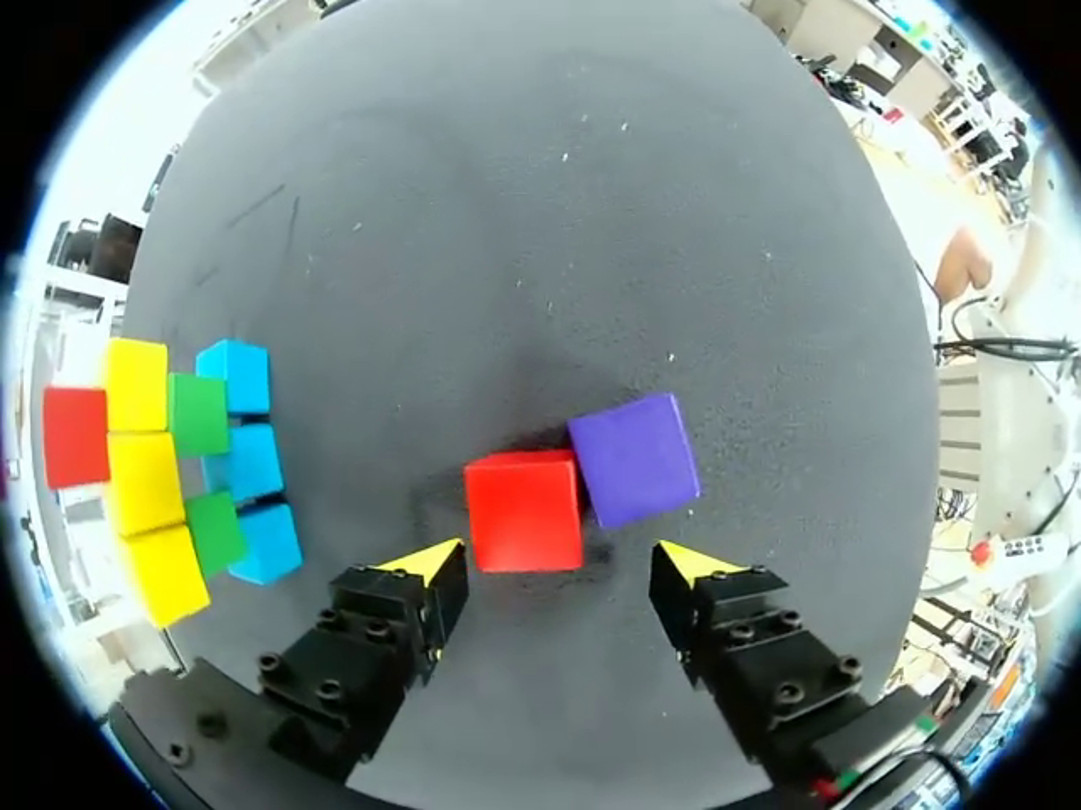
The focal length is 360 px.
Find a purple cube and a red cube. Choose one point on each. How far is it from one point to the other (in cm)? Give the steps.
Purple cube: pixel (635, 459), depth ≈ 8.8 cm
Red cube: pixel (519, 493), depth ≈ 8.7 cm
Gap in the image plane ≈ 3.1 cm
Depth gap = 8.8 − 8.7 = 0.1 cm
Distance = √(gap in the image plane² + depth gap²) = √(3.1² + 0.1²) = 3.1 cm
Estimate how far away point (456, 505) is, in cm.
12.1
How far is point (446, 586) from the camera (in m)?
0.088
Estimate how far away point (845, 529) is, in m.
0.115
